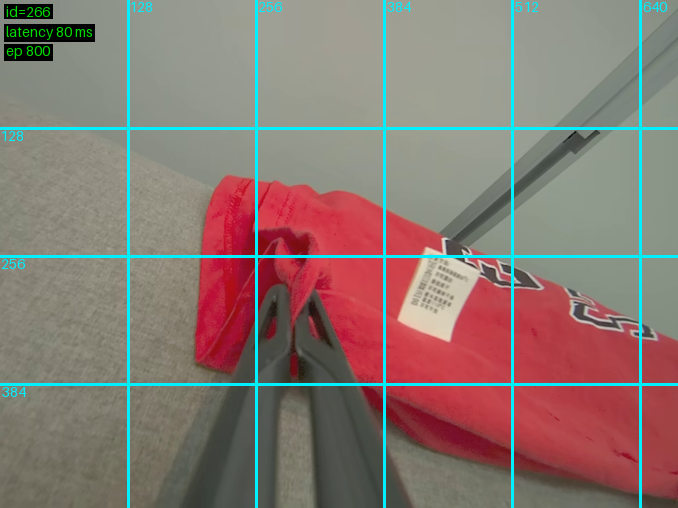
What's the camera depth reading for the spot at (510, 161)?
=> roughly 499 mm
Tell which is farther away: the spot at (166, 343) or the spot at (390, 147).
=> the spot at (390, 147)
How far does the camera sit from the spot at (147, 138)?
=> roughly 438 mm
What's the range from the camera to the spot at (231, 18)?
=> roughly 362 mm
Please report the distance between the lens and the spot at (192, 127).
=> roughly 436 mm
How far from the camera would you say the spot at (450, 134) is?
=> roughly 465 mm
